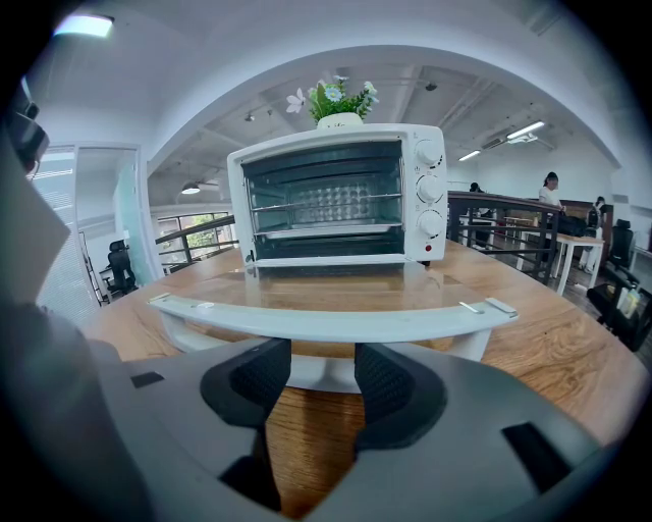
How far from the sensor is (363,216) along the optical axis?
50.4 centimetres

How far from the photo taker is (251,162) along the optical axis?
276 millimetres

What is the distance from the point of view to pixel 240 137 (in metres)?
3.087

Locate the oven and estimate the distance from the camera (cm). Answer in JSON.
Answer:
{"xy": [341, 194], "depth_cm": 49.0}

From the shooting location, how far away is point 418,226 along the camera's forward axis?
0.259m

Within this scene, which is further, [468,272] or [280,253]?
[280,253]

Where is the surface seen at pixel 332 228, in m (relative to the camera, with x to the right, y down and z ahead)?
(0.012, -0.059, 0.303)

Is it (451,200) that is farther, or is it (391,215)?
(451,200)

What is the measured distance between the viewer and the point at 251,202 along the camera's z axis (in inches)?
12.33

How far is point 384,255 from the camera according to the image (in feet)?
0.829

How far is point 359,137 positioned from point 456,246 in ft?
1.584

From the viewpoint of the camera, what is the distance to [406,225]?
0.266m

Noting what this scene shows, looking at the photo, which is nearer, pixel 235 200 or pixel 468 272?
pixel 468 272

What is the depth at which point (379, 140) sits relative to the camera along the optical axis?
230 millimetres

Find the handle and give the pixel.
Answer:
(337,321)

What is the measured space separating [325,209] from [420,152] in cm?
34.8

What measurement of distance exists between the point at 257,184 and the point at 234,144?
4753mm

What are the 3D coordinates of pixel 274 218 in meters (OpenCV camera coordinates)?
(-0.149, -0.114, 0.423)

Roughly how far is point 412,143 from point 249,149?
310mm
